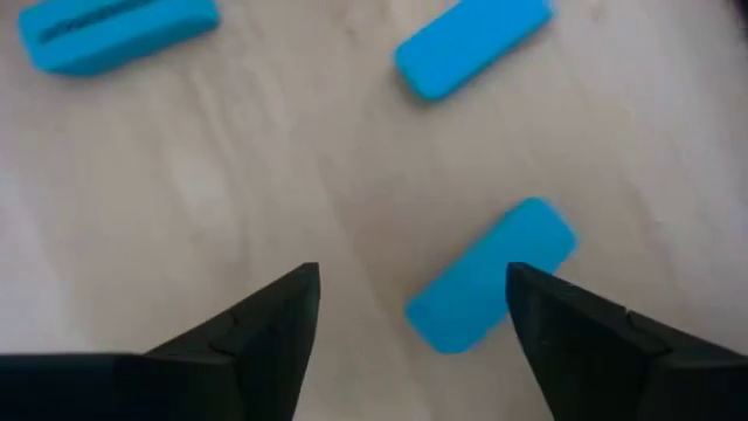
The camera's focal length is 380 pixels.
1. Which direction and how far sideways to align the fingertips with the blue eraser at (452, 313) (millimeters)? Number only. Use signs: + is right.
+14
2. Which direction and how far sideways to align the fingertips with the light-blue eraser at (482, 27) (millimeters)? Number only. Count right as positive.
+24
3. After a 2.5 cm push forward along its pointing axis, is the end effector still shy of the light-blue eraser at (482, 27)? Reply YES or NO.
YES
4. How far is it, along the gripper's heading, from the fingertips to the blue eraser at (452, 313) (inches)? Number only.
0.3
